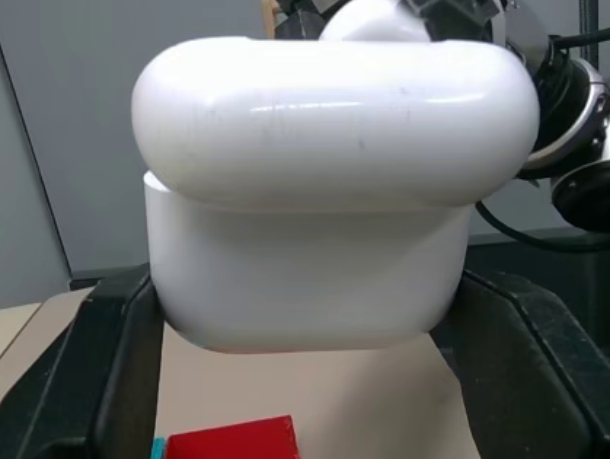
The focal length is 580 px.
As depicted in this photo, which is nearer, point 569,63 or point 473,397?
point 473,397

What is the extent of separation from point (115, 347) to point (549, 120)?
0.306m

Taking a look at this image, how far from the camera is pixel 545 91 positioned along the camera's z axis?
0.314m

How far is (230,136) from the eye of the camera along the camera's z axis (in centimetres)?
6.6

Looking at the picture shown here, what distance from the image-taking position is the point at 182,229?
0.265 feet

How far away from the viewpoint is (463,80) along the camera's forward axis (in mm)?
71

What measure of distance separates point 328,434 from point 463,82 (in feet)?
0.986

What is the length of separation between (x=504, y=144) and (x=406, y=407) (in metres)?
0.307

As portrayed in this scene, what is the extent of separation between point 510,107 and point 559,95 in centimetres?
27.4

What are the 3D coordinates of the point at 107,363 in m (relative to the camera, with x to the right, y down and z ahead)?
(-0.023, 0.015, 0.063)

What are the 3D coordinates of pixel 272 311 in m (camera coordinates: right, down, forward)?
(-0.005, 0.012, 0.086)

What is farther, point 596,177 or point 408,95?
point 596,177

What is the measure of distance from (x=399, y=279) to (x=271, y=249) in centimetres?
2.0

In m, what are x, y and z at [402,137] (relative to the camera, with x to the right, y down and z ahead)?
(0.011, -0.011, 0.069)

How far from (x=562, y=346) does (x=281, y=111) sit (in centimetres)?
4.3

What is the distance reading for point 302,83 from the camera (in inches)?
2.64

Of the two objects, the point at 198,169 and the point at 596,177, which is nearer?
the point at 198,169

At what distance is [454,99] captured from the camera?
0.228ft

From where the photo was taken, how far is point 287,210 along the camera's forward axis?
0.073 metres

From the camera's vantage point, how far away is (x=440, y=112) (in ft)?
0.227

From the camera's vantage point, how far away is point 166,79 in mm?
66
